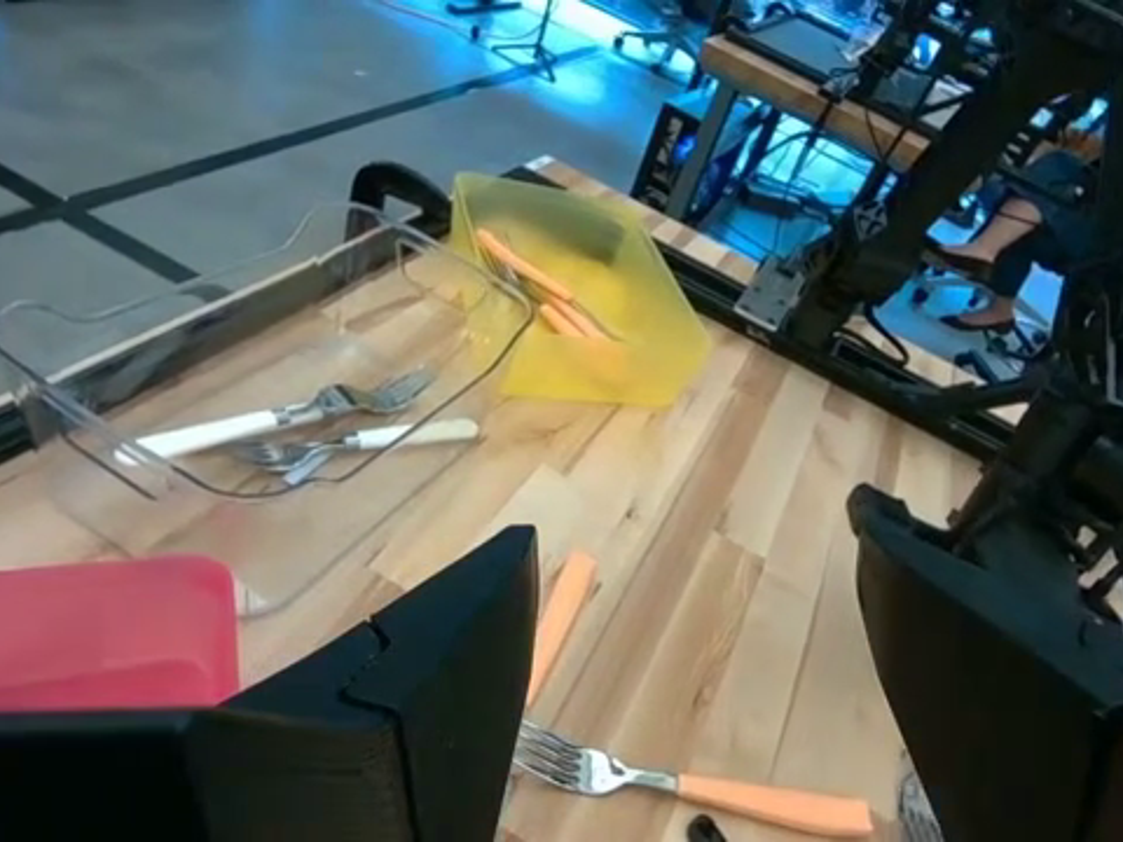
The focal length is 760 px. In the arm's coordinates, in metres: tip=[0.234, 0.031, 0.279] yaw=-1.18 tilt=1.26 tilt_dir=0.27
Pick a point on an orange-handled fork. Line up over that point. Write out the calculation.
Orange-handled fork: pixel (583, 770)
Going straight down, the gripper lands: below the picture
Gap right in the picture ~ 0.070 m
Gap up in the picture ~ 0.116 m
Picture right, in the arm's axes = (cos(yaw), sin(yaw)) = (cos(-1.18), sin(-1.18)) = (0.381, -0.925)
Picture up, in the arm's axes = (-sin(yaw), cos(yaw)) = (0.925, 0.381)
Move = gap right * picture right + gap up * picture up = 0.070 * (0.381, -0.925) + 0.116 * (0.925, 0.381) = (0.134, -0.021) m
New position = tip + move = (0.234, 0.031) + (0.134, -0.021) = (0.368, 0.010) m
Length of the move = sqrt(0.134**2 + (-0.021)**2) = 0.136 m
Lined up to begin with (within 0.02 m)? 0.136 >= 0.02, so no
